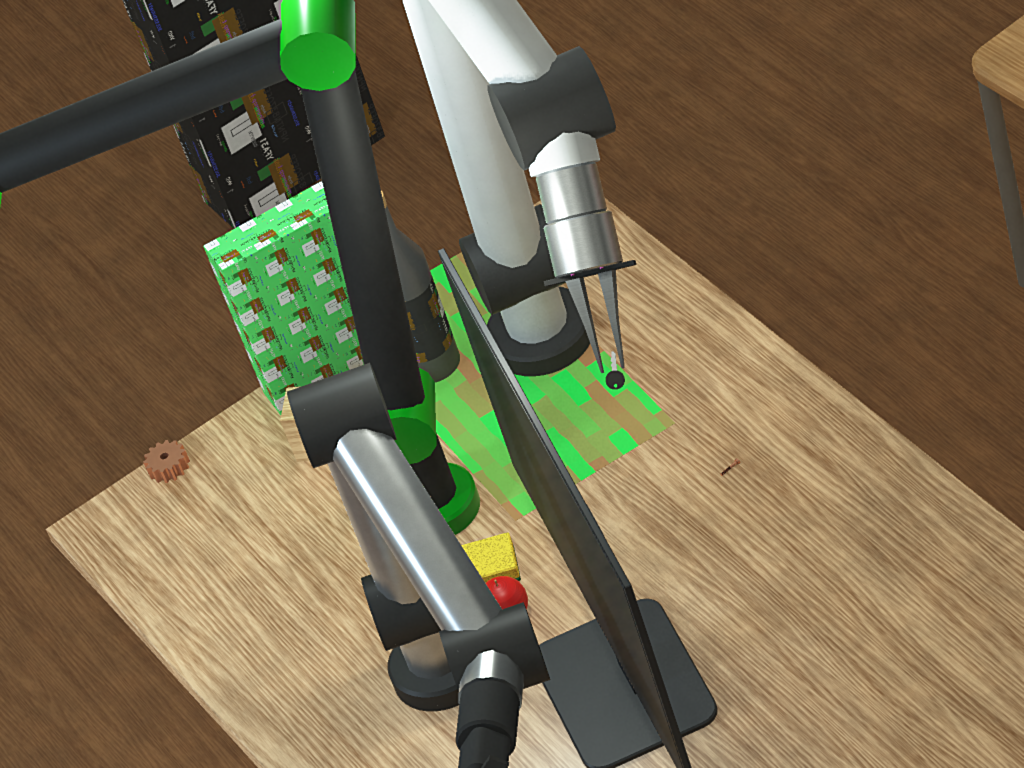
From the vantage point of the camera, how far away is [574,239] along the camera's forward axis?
4.251 meters

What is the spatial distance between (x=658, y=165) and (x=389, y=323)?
1837 mm

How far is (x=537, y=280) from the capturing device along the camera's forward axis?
4.762 meters

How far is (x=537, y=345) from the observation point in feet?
15.899

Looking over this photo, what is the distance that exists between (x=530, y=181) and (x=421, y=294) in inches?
59.48

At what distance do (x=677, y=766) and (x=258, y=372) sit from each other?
98.2 centimetres

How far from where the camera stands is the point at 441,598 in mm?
4171

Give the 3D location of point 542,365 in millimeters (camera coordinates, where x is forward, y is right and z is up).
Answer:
(4838, 39, 24)

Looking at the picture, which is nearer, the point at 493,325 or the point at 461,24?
the point at 461,24

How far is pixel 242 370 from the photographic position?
20.109 ft

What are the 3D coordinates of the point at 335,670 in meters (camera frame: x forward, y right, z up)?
(4.588, -0.214, -0.348)

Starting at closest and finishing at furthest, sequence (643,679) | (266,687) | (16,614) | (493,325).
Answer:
(643,679) < (266,687) < (493,325) < (16,614)

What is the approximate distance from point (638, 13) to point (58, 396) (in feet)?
3.970

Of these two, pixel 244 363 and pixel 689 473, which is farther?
pixel 244 363

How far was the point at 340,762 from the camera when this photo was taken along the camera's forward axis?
4484mm

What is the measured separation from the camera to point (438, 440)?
4642 mm

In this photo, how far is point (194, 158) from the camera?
632.3cm

